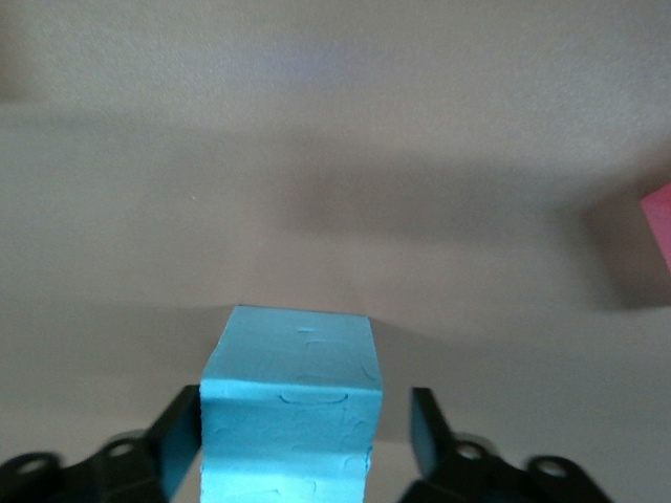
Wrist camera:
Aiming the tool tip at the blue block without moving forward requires 0cm to the left and 2cm up.
